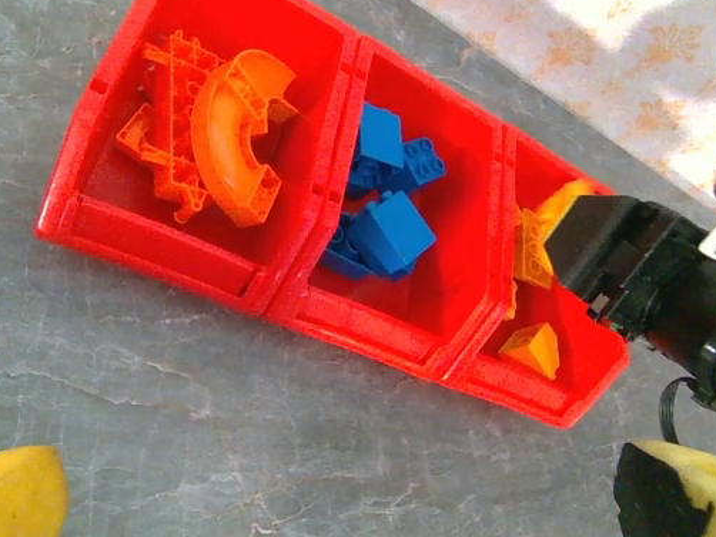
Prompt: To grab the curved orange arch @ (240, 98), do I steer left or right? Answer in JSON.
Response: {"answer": "left"}

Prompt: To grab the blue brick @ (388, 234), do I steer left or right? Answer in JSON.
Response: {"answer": "right"}

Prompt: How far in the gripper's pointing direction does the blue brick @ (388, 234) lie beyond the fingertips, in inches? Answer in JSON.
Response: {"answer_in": 9.3}

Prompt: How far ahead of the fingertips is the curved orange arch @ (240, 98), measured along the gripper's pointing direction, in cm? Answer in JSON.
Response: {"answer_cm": 24.1}

